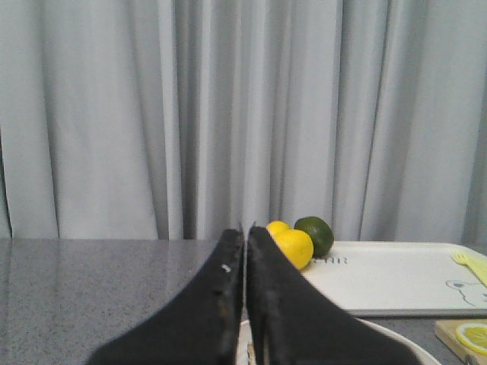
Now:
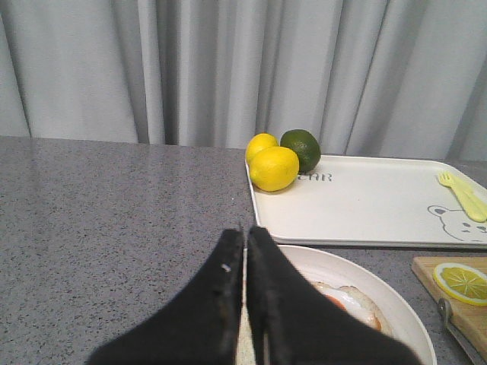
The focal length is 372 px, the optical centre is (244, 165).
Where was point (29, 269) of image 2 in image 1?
[55, 343]
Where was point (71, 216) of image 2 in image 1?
[96, 299]
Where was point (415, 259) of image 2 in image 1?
[437, 323]
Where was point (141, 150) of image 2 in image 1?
[161, 244]
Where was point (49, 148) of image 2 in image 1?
[76, 246]
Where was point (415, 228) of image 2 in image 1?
[436, 300]
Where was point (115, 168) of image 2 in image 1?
[137, 259]
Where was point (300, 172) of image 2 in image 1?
[315, 256]
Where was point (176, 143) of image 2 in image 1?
[194, 238]
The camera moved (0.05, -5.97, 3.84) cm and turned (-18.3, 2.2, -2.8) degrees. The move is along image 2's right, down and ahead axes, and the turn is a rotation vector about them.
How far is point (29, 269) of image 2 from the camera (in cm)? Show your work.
In image 1: (55, 343)
Lens distortion: small
With the camera's turn undone = (55, 343) rotated by (18.3, -2.2, 2.8) degrees = (49, 206)
Parallax in y = 206 - 269 = -63 px
Pixels from centre = 206 - 165 = 41 px
Depth = (focal length × move down - pixels from centre × move ahead) / parallax = (372 × (-5.97) - 41 × 3.84) / (-63) = (-2220.84 - 157.44) / (-63) = -2378.28 / (-63) = 37.8 cm
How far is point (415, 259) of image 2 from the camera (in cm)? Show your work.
In image 1: (437, 323)
Lens distortion: small
With the camera's turn undone = (437, 323) rotated by (18.3, -2.2, 2.8) degrees = (400, 202)
Parallax in y = 202 - 259 = -57 px
Pixels from centre = 202 - 165 = 37 px
Depth = (focal length × move down - pixels from centre × move ahead) / parallax = (372 × (-5.97) - 37 × 3.84) / (-57) = (-2220.84 - 142.08) / (-57) = -2362.92 / (-57) = 41.5 cm
